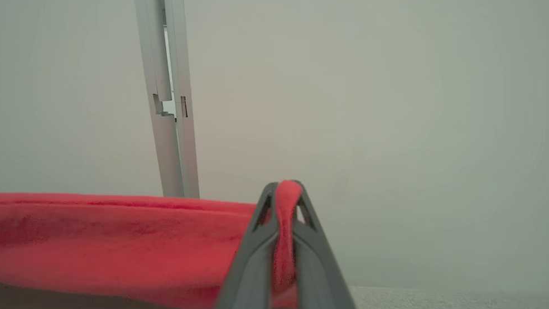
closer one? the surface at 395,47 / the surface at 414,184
surface at 395,47
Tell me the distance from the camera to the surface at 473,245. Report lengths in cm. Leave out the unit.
53.6
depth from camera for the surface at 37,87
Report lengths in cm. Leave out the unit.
49.0
